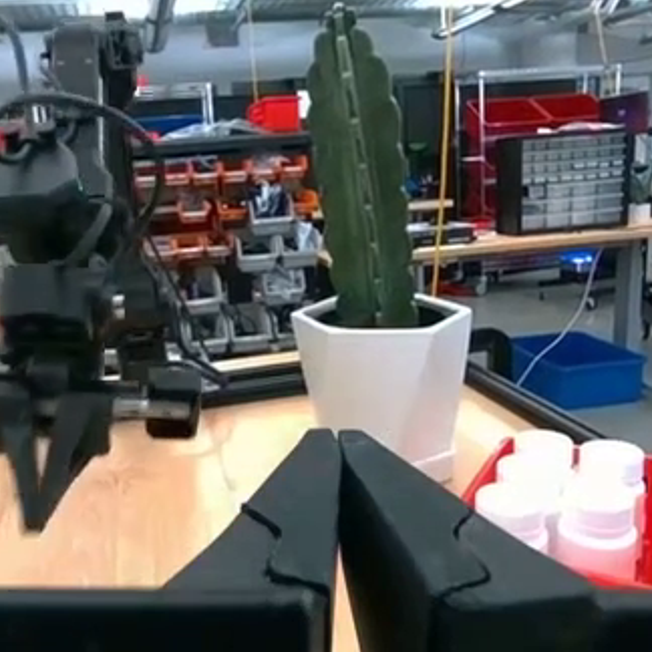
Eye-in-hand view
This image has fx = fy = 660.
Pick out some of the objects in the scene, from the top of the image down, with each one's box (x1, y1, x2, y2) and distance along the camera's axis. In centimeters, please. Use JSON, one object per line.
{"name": "green cactus", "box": [308, 4, 417, 328], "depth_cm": 47.0}
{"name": "gray storage bin", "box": [248, 195, 296, 237], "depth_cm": 235.5}
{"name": "gray storage bin", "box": [235, 235, 282, 274], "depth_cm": 243.0}
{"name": "white plant pot", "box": [292, 294, 471, 483], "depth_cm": 48.5}
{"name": "blue plastic bin", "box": [513, 332, 646, 411], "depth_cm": 269.0}
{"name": "white plastic bottle", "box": [513, 429, 574, 469], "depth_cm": 41.3}
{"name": "white plastic bottle", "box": [578, 439, 646, 533], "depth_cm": 38.9}
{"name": "white plastic bottle", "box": [555, 479, 638, 580], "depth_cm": 35.1}

